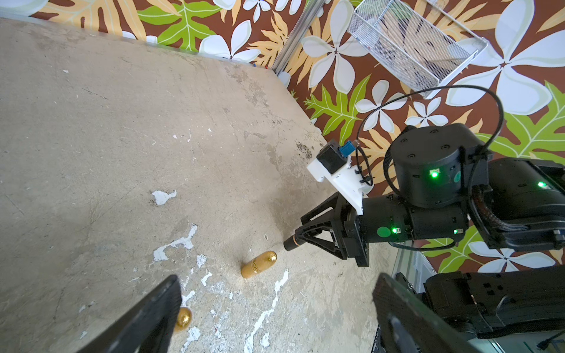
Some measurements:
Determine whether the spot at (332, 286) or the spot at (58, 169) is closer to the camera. the spot at (58, 169)
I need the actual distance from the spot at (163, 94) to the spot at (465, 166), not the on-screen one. approx. 18.1 inches
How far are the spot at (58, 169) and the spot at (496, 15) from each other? approx. 32.8 inches
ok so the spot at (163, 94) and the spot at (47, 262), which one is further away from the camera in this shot the spot at (163, 94)
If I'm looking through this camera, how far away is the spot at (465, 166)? approx. 7.1 inches
